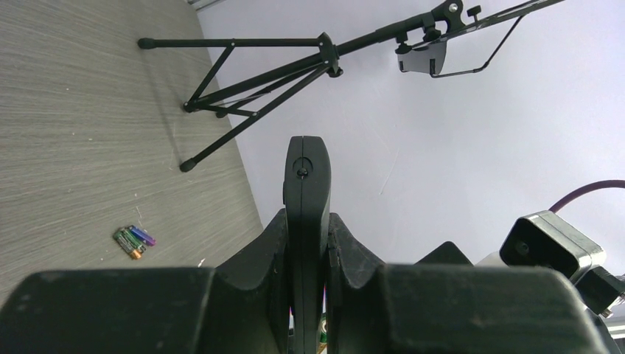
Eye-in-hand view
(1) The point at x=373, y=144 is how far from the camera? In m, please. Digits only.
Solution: 0.775
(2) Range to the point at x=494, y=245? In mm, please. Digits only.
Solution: 756
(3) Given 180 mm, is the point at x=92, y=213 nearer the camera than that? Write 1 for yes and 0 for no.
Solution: 0
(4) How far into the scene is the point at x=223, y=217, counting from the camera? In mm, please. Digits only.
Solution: 652
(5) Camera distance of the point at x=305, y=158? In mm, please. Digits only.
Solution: 97
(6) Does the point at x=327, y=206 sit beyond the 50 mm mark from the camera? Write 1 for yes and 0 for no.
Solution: 1
